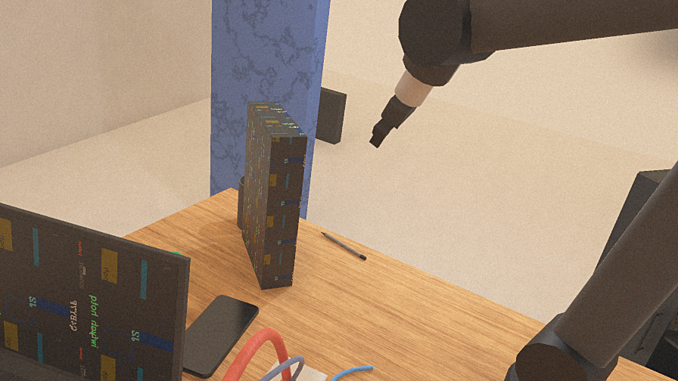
Operator: how far between the pen seen at (345,246) and the phone seen at (216,334)
Robot: 0.341 m
Operator: what depth is point (436,224) at
Robot: 2.726 m
Operator: Am I right that the box seen at (272,192) is closer to the camera than the pen seen at (345,246), or not?
Robot: yes
Operator: how far is it point (620,18) to the box seen at (272,192)
Robot: 0.501 m
Operator: What depth would a depth sensor at the camera report for point (279,161)?
Robot: 0.732 m
Operator: The phone seen at (216,334): less than 0.3 m from camera?
Robot: no
Operator: What's the length of the vector from point (382,328) to point (368,294)?
Robot: 0.086 m
